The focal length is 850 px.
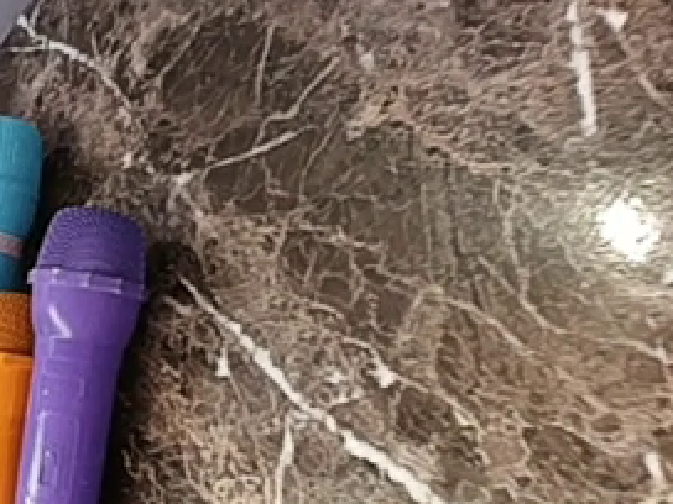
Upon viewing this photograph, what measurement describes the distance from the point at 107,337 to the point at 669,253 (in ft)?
0.684

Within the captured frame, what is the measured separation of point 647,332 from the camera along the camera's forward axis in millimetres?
231

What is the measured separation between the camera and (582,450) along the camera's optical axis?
23.2 cm

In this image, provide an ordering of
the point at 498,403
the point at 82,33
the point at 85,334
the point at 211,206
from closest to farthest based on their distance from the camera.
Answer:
the point at 498,403 → the point at 85,334 → the point at 211,206 → the point at 82,33

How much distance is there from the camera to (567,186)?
25.7 centimetres

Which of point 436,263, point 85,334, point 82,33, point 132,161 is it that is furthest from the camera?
point 82,33

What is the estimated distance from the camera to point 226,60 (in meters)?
0.367

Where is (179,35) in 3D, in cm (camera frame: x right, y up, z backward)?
(-7.5, 10.3, -39.2)

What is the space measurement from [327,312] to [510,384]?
0.075 m

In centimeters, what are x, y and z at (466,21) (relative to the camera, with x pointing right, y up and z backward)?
(4.8, 8.3, -29.8)

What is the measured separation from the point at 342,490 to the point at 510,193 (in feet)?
0.362

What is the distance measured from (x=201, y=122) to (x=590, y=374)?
206mm

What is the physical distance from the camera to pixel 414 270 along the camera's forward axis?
0.282 meters

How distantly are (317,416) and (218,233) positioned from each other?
0.301ft

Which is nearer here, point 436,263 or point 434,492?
point 434,492

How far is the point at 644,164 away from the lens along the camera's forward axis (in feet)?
0.803

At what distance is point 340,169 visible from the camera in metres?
0.313

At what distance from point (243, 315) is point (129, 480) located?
8.5 cm

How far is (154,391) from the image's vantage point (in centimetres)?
33.5

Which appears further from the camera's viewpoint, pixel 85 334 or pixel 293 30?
pixel 293 30

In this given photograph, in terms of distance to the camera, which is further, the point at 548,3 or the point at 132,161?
the point at 132,161

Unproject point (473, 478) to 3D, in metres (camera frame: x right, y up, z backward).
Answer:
(0.042, -0.068, -0.248)

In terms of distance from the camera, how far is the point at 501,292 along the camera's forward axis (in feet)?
0.856
